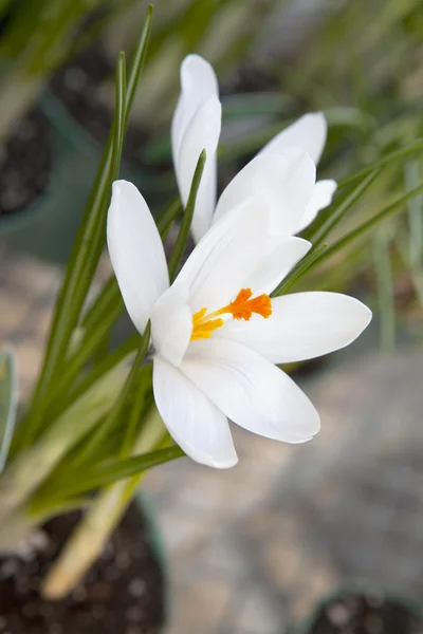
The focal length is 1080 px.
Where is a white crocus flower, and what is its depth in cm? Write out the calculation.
Position in the image: (225, 327)
Endpoints: (124, 181), (297, 441)
Apparent span = sqrt((297 - 124)**2 + (441 - 181)**2) = 312 px
Physical span ~ 7.3 cm
Distance = focal length * physical span / apparent span = 1080 * 7.3 / 312 = 25.3 cm
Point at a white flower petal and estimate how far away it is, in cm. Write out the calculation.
Position in the image: (135, 252)
Endpoints: (124, 181), (143, 330)
Apparent span = sqrt((143 - 124)**2 + (330 - 181)**2) = 150 px
Physical span ~ 3.5 cm
Distance = focal length * physical span / apparent span = 1080 * 3.5 / 150 = 25.2 cm
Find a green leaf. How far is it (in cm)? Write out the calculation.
Position in the image: (81, 257)
Endpoints: (28, 444), (151, 6)
Apparent span = sqrt((151 - 28)**2 + (444 - 6)**2) = 455 px
Physical span ~ 11.5 cm
Distance = focal length * physical span / apparent span = 1080 * 11.5 / 455 = 27.3 cm
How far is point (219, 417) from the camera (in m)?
0.250
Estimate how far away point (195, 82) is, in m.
0.268
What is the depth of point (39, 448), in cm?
31.1
